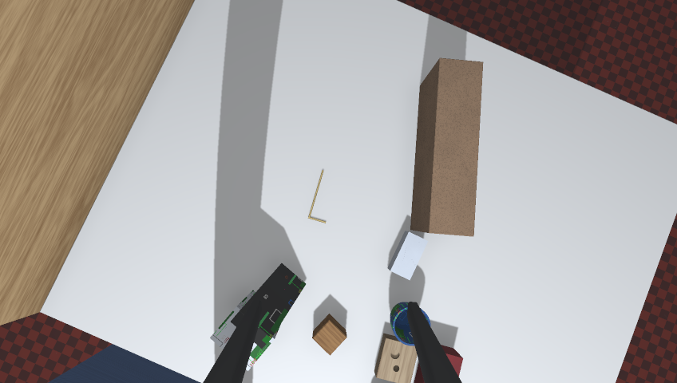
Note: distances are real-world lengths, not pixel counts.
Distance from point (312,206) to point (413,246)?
approx. 17.4 cm
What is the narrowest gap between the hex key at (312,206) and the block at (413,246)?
approx. 12.4 cm
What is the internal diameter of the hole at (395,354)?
approx. 1.4 cm
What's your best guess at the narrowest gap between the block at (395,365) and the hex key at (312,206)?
approx. 20.1 cm
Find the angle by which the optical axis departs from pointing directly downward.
approx. 4°
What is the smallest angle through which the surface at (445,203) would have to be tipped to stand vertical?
approx. 90°
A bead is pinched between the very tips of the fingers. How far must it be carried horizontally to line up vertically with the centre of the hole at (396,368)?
approx. 22.1 cm
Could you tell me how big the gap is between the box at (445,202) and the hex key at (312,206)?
approx. 14.0 cm
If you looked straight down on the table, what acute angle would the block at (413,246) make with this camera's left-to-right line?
approx. 64°
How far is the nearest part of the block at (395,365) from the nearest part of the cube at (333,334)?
approx. 6.1 cm
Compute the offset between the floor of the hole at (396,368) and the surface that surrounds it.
approx. 1.1 cm
